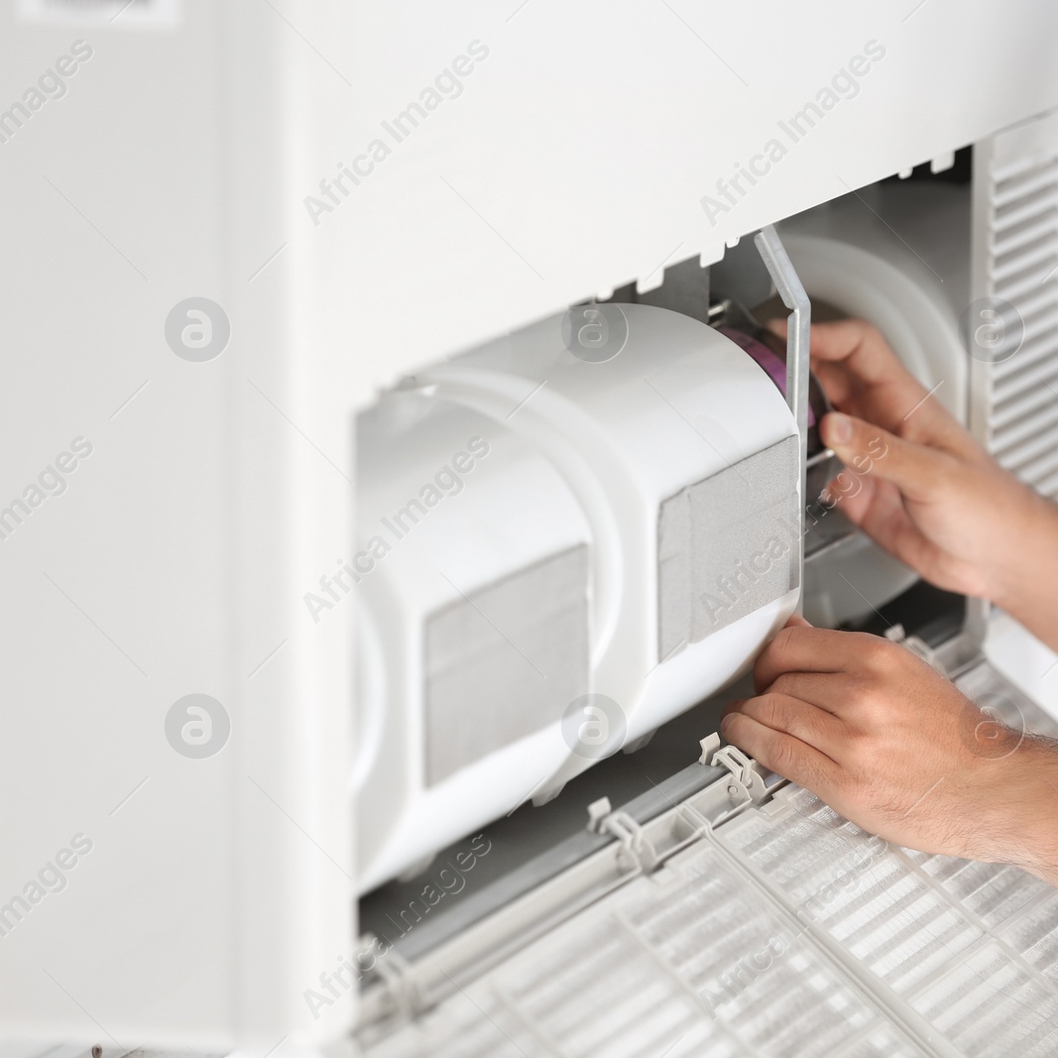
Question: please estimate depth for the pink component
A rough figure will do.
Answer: approx. 136 cm

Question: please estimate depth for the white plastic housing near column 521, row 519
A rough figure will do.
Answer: approx. 116 cm

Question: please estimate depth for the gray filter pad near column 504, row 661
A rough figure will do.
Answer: approx. 115 cm

